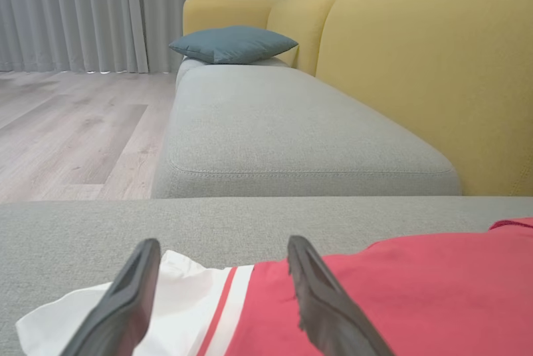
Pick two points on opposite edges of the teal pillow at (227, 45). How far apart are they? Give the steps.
Physical size ≈ 64.2 cm
Edges: (169, 45), (296, 45)
Size in pixels = 296 - 169 = 127 px
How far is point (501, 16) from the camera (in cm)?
54.0
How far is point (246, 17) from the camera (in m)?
2.42
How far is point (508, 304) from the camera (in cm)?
15.9
